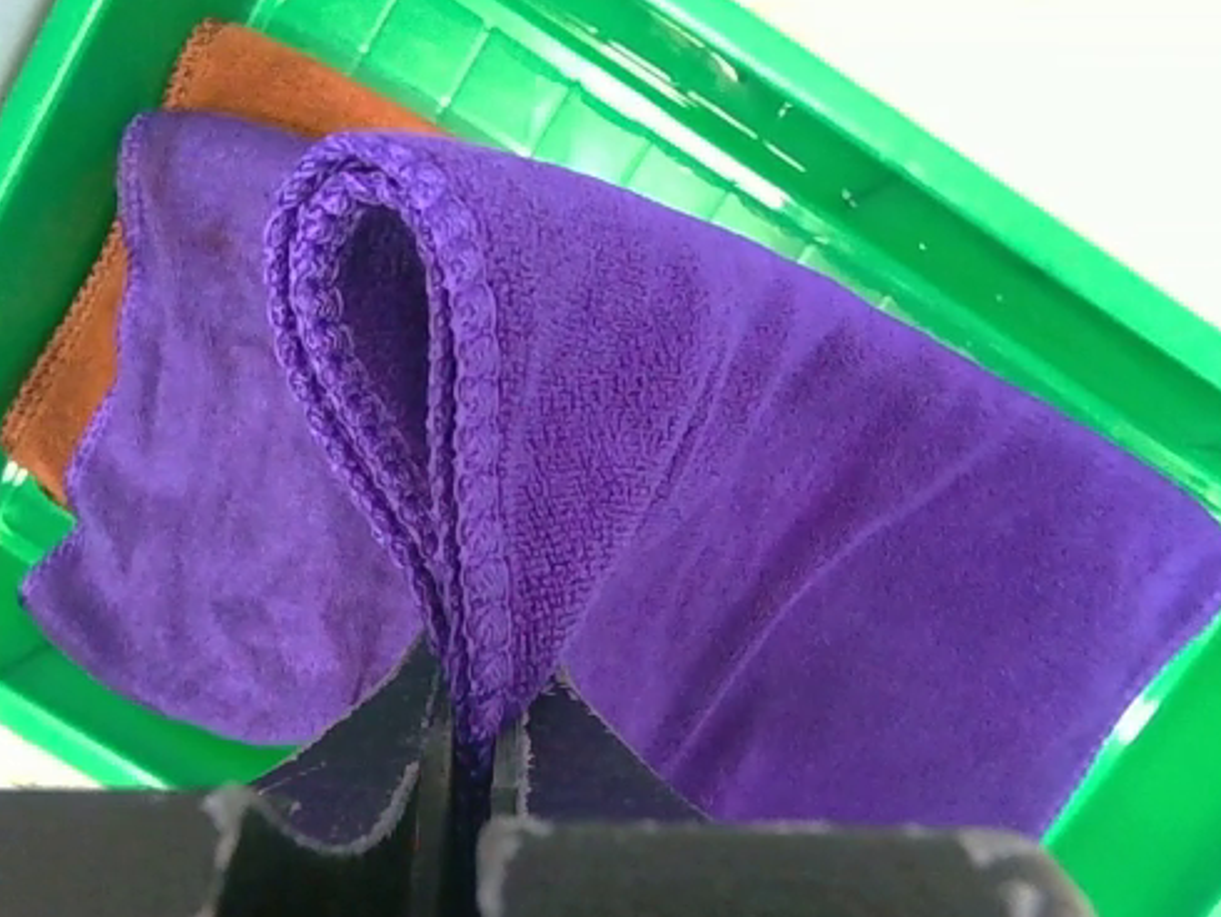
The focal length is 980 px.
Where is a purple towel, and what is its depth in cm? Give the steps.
Location: (848, 581)
Edges: (118, 388), (1198, 629)
Size in pixels = sqrt((1198 - 118)^2 + (629 - 388)^2) = 1107 px
True size: about 27.8 cm
Depth = focal length * true size / size in pixels = 980 * 27.8 / 1107 = 24.6 cm
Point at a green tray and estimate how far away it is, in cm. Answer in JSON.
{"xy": [527, 26], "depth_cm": 27.0}
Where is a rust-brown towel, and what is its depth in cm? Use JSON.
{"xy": [232, 71], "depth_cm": 26.0}
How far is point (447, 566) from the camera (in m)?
0.10
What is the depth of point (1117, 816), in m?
0.29
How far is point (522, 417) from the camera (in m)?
0.11
